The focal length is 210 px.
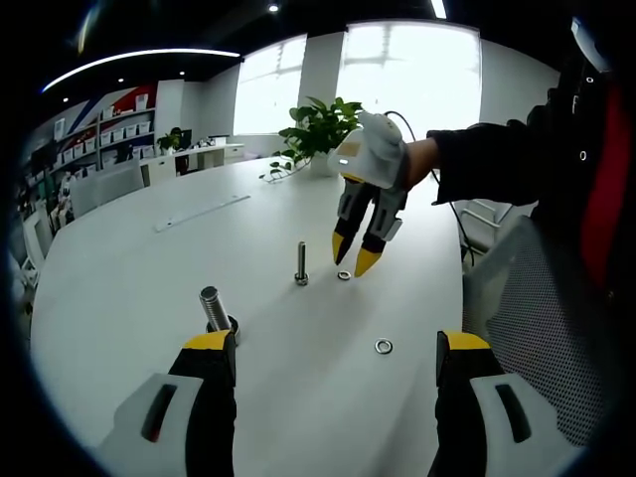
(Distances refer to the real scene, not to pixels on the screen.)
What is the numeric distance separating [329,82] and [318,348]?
3.207 meters

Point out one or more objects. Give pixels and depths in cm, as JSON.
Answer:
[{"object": "large bolt", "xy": [211, 309], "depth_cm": 15.2}, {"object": "potted plant", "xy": [318, 130], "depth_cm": 74.3}]

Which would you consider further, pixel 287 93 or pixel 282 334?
pixel 287 93

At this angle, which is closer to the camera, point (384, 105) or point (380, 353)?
point (380, 353)

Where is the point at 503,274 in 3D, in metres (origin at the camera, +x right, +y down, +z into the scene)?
(0.244, 0.045, 0.223)

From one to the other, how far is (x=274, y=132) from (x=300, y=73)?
1184 mm

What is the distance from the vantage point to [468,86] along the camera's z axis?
1.549 meters

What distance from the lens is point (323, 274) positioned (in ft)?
0.986

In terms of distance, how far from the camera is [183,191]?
617 millimetres

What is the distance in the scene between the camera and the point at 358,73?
2.157 metres

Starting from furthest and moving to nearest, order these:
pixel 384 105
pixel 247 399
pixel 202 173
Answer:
pixel 384 105 > pixel 202 173 > pixel 247 399

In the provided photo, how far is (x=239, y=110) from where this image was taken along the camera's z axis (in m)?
3.472

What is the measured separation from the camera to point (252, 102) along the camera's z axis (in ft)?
10.664

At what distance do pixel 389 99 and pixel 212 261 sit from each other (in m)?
2.773

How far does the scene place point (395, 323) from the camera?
0.229 metres

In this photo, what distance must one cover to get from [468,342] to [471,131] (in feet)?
0.956

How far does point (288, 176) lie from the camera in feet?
2.824

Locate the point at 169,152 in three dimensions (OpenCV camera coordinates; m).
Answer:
(-2.460, -1.370, 2.261)
